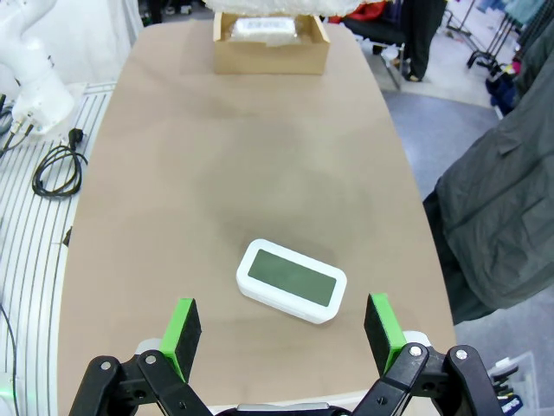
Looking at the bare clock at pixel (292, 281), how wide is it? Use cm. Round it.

Probably around 8 centimetres.

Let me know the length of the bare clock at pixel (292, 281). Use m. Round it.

It comes to about 0.14 metres.

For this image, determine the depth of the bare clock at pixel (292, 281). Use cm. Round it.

Close to 39 centimetres.

